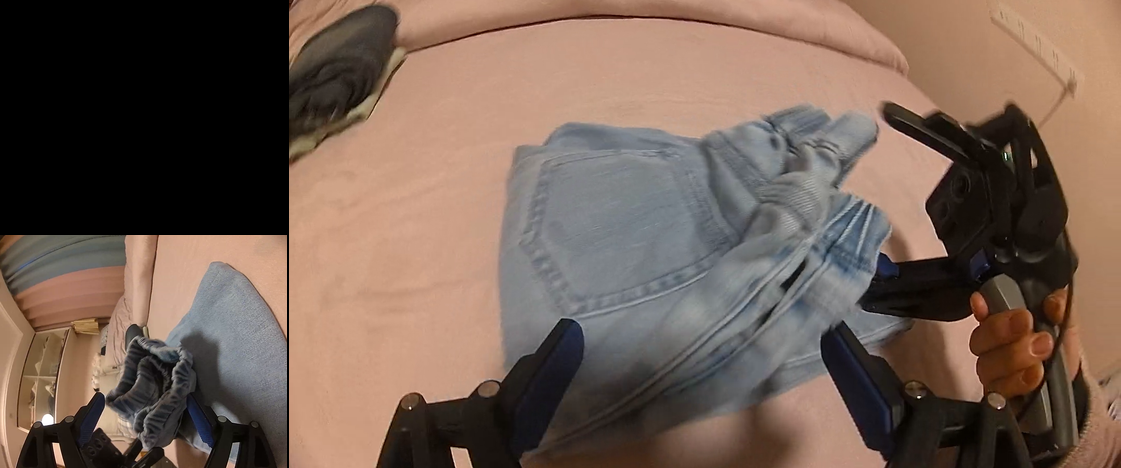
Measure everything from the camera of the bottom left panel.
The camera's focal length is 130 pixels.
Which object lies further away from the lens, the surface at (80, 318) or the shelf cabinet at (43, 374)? the surface at (80, 318)
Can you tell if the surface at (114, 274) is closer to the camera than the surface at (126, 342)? no
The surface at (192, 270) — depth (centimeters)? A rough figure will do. 16 centimetres
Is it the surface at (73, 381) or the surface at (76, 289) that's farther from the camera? the surface at (73, 381)
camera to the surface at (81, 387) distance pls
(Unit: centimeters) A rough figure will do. 144 centimetres
